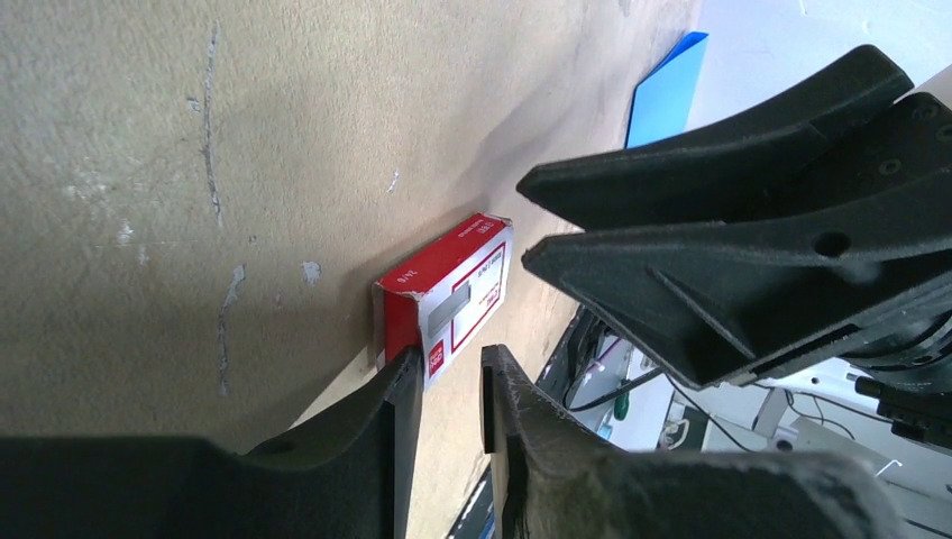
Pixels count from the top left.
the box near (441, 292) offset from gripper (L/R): 0.5cm left
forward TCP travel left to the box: 1.4cm
